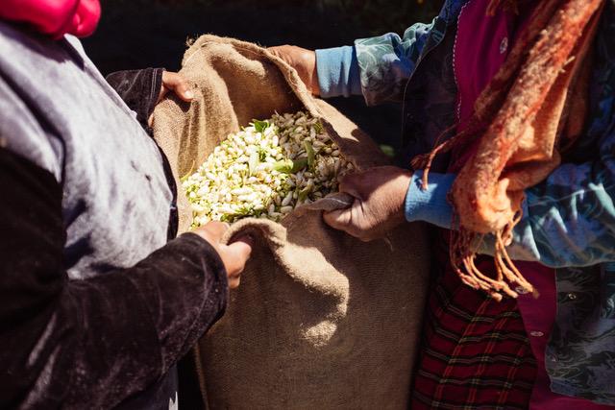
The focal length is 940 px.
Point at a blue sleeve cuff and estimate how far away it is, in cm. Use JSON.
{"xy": [430, 200], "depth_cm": 155.9}
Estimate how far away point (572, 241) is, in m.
1.459
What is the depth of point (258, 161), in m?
1.911
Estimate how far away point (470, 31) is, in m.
1.635
